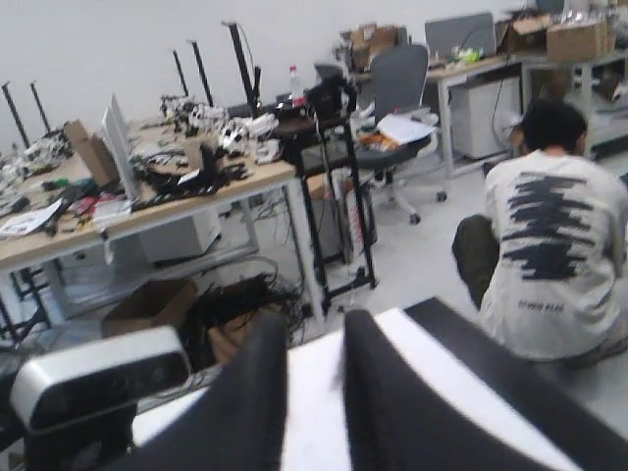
**Question:** How far back from the lens is point [470, 124]?
**Answer:** Close to 348 cm.

**Question:** How far do you reckon point [54, 413] is from point [551, 112]?
**Answer:** I get 159 cm.

**Question:** nearer the camera? point [520, 61] or point [500, 251]
**Answer:** Point [500, 251], I think.

